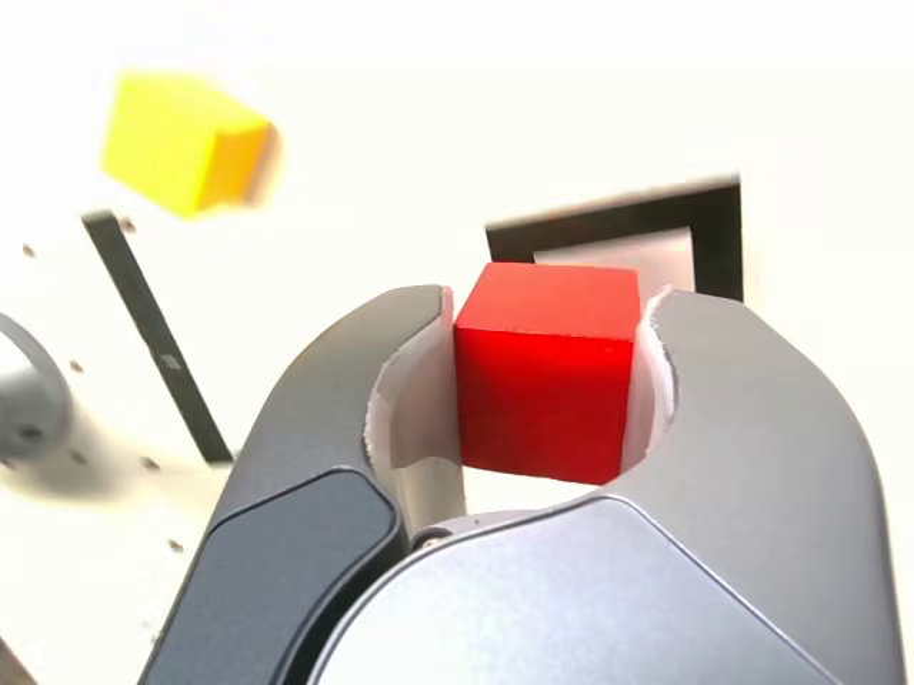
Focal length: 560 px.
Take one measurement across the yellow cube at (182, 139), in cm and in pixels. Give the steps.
Actual size: about 5.1 cm
Opposite edges: (152, 199), (209, 86)
Apparent size = sqrt((209 - 152)^2 + (199 - 86)^2) = 127 px
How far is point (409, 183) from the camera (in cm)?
22.9
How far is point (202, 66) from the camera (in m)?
0.224
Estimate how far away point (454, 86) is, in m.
0.210
